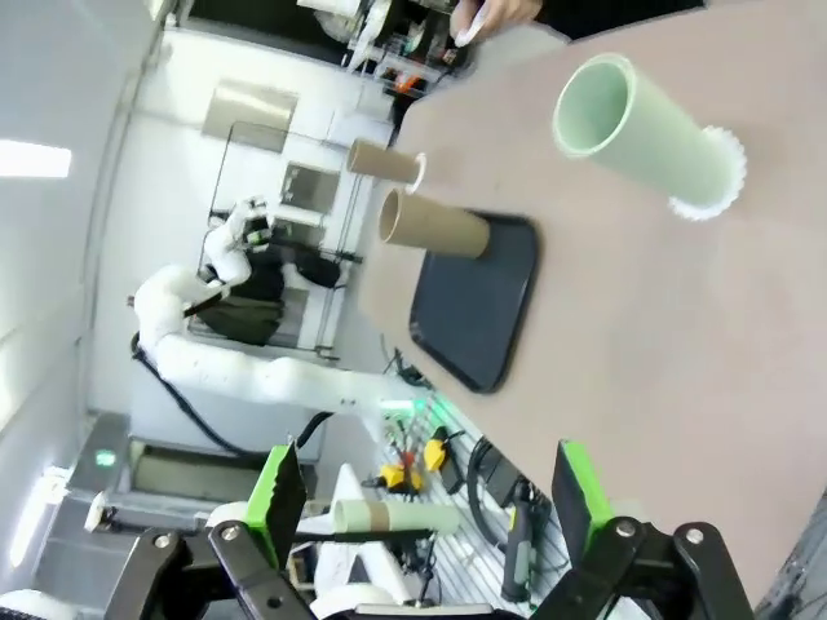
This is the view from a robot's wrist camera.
length (the tan cup at (415, 220)) (cm) = 17.3
the tan cup at (415, 220) span across (cm) = 7.3
camera range to the tan cup at (415, 220) (cm) = 64.9
the white coaster at (690, 212) camera range (cm) = 38.6
